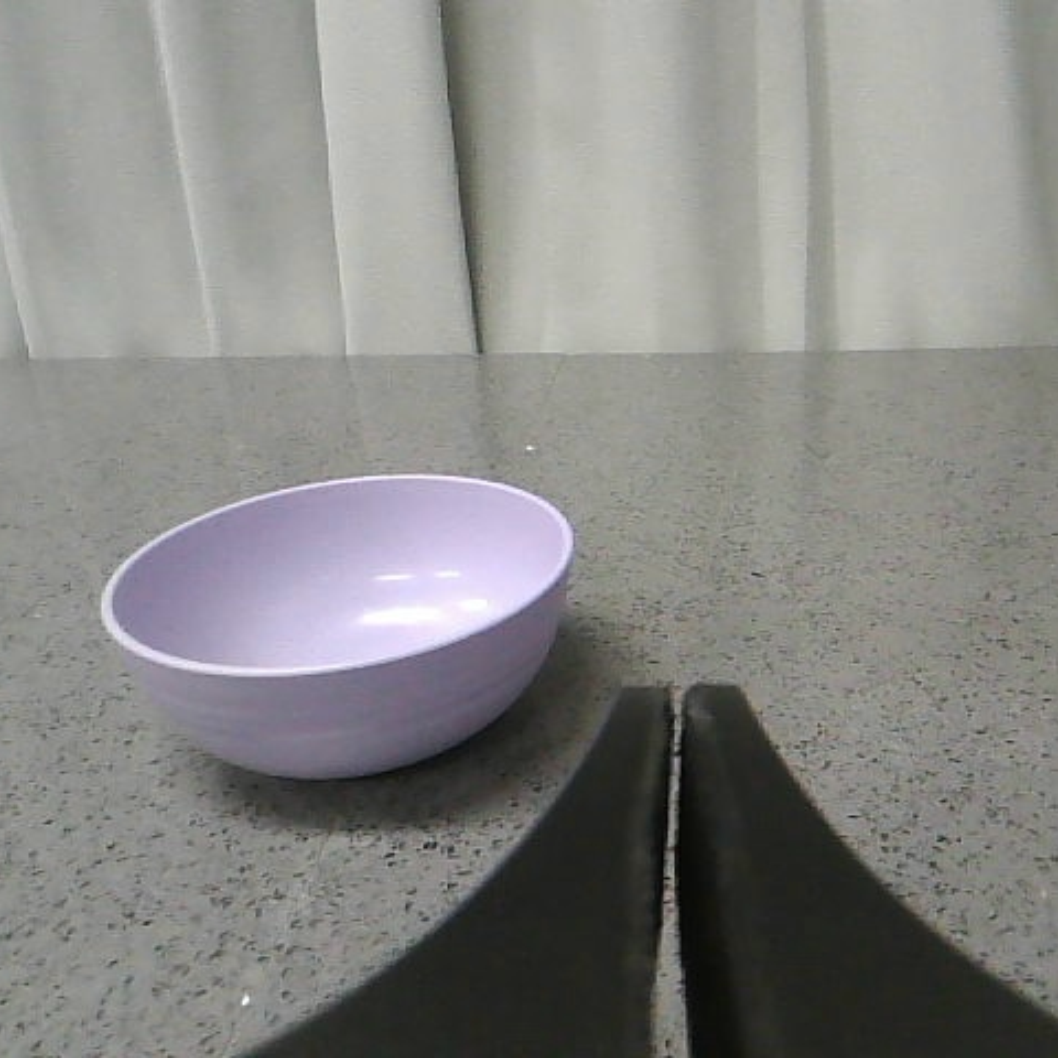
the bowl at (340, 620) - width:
11 centimetres
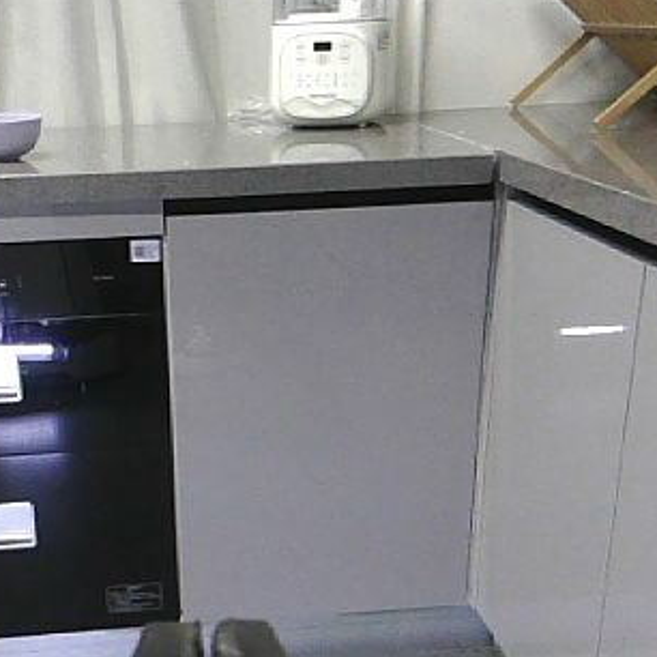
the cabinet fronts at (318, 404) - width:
45 centimetres
